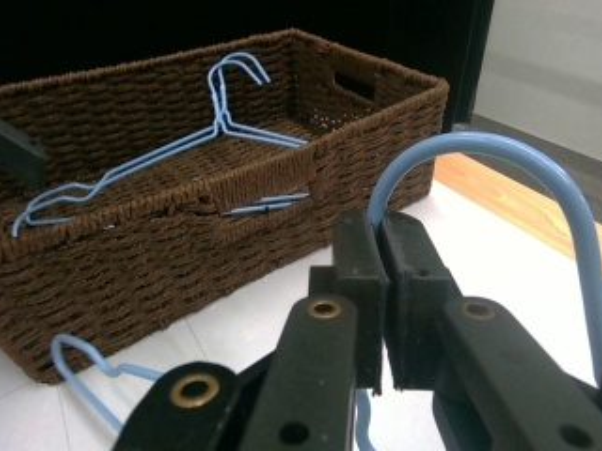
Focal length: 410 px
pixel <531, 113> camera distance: 63.0 in
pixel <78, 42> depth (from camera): 38.9 in
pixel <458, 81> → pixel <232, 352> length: 60.0 in
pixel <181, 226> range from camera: 11.0 in
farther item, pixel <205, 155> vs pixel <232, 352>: Pixel <205, 155>
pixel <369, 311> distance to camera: 3.1 in
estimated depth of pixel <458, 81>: 59.7 in
